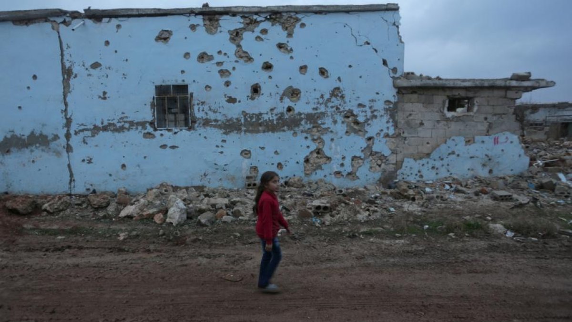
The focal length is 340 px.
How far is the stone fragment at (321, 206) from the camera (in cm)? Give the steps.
Edges: (311, 206), (331, 206)
Physical size ≈ 36.7 cm
Size in pixels = 331 - 311 = 20 px
Distance = focal length * physical size / size in pixels = 340 * 36.7 / 20 = 623.9 cm
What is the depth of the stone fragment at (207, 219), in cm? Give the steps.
Edges: (197, 218), (216, 218)
Physical size ≈ 32.2 cm
Size in pixels = 216 - 197 = 19 px
Distance = focal length * physical size / size in pixels = 340 * 32.2 / 19 = 576.2 cm
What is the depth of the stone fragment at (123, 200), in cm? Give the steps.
Edges: (115, 199), (131, 199)
Physical size ≈ 31.2 cm
Size in pixels = 131 - 115 = 16 px
Distance = focal length * physical size / size in pixels = 340 * 31.2 / 16 = 663.0 cm
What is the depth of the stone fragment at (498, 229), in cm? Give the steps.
Edges: (488, 227), (507, 230)
Physical size ≈ 31.3 cm
Size in pixels = sqrt((507 - 488)^2 + (230 - 227)^2) = 19 px
Distance = focal length * physical size / size in pixels = 340 * 31.3 / 19 = 560.1 cm
